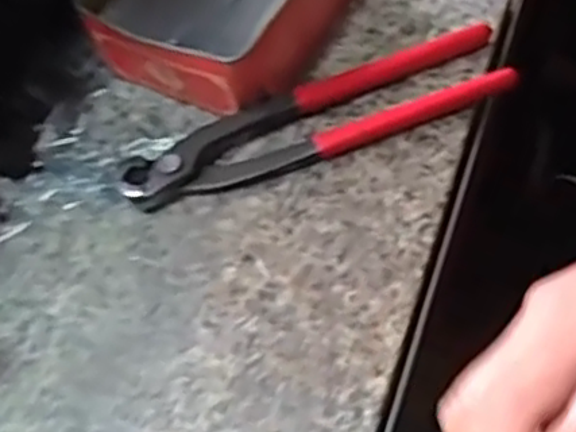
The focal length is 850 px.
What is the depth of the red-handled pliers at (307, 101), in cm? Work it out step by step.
Edge pixels: (133, 205), (514, 69)
Real size across the line of sight: about 19.7 cm
Size in pixels = sqrt((514 - 133)^2 + (205 - 69)^2) = 405 px
Depth = focal length * real size / size in pixels = 850 * 19.7 / 405 = 41.3 cm
